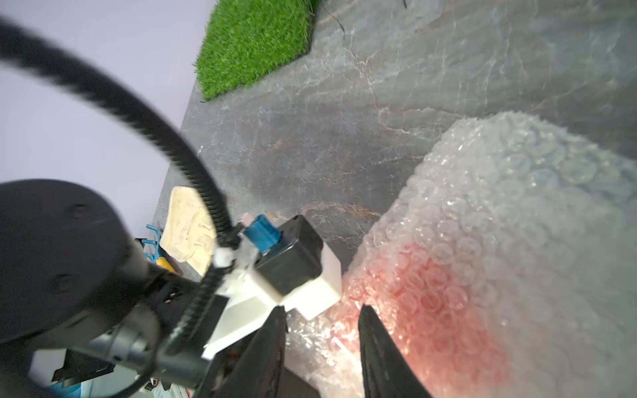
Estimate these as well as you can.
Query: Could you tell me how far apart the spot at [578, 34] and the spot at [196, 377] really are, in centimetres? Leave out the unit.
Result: 32.3
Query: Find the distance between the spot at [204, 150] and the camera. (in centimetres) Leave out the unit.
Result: 46.4
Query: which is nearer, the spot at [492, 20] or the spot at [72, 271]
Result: spot at [72, 271]
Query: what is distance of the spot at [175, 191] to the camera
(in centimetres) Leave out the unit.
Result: 50.4
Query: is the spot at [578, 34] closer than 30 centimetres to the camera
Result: Yep.
